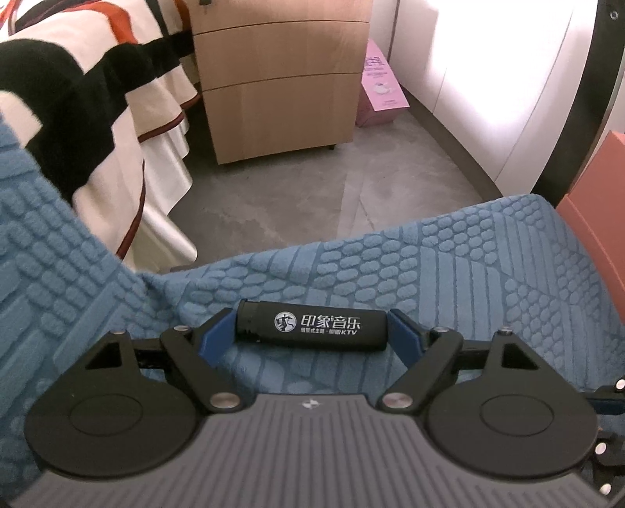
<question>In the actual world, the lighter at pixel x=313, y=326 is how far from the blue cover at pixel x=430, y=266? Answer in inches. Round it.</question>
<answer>4 inches</answer>
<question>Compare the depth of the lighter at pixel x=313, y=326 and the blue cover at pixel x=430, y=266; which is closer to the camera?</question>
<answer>the lighter</answer>
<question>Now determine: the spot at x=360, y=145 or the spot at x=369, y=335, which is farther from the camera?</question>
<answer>the spot at x=360, y=145</answer>
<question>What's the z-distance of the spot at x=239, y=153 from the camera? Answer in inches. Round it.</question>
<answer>30 inches</answer>
